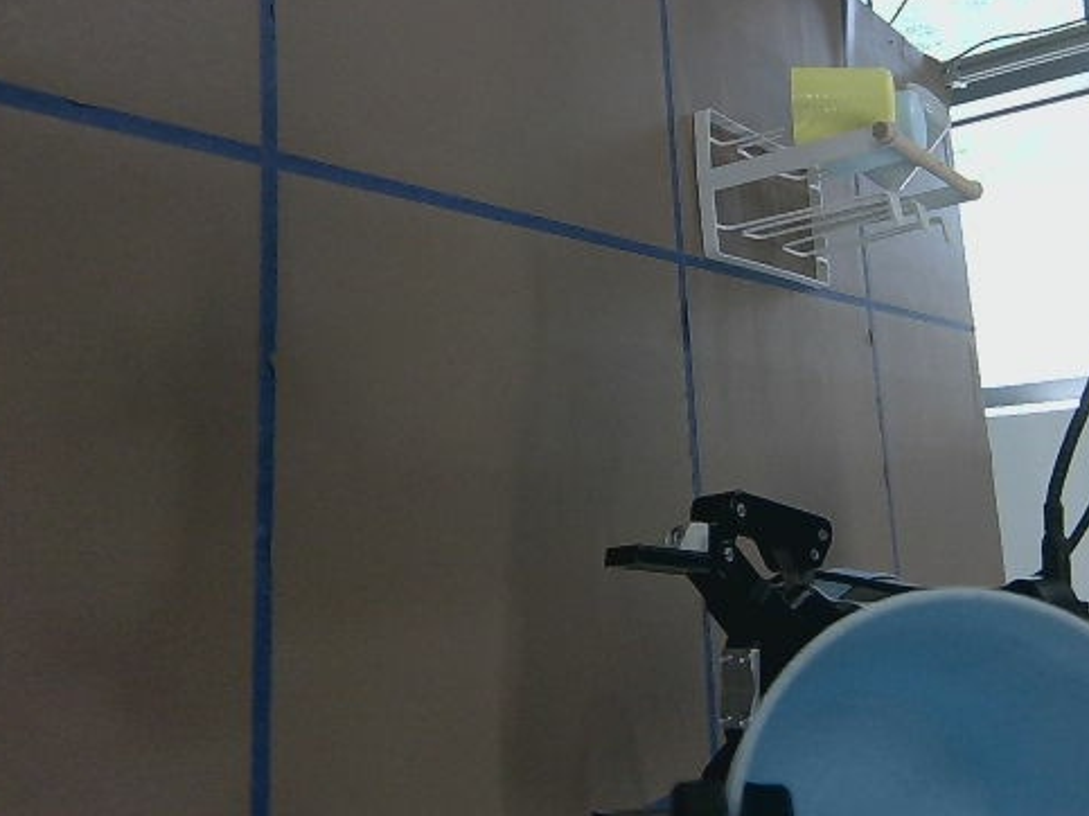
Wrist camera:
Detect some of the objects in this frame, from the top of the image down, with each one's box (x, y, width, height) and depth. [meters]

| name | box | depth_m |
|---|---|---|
| yellow sponge | [791, 68, 106, 76] | 0.870 |
| white dish rack | [694, 108, 289, 178] | 1.010 |

